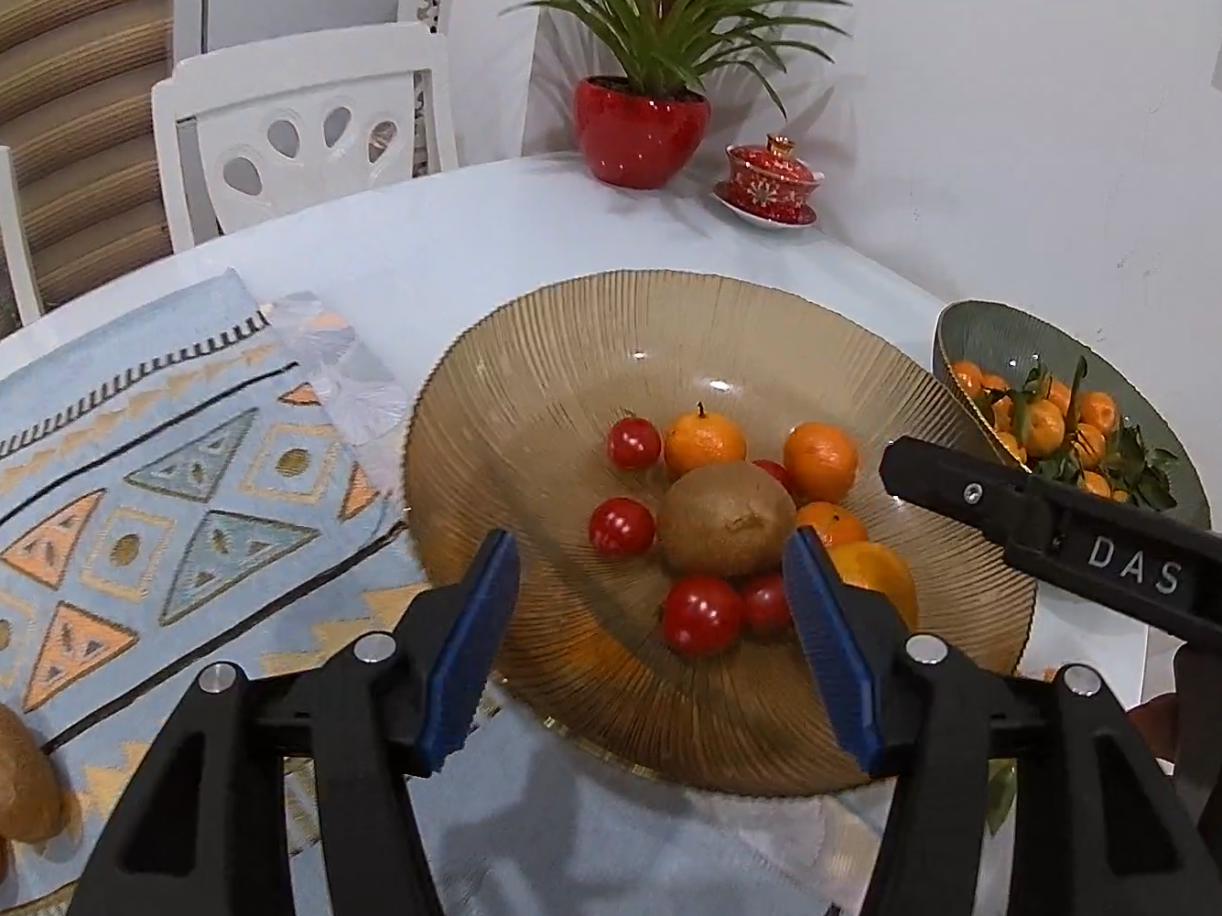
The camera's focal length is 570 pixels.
If a label said the brown fuzzy kiwi is longer than the red plant pot at (641, 132), would the label be inaccurate?
=> Yes
Which one could be packed into the other's tight-fitting case, the red plant pot at (641, 132) or the brown fuzzy kiwi?
=> The brown fuzzy kiwi
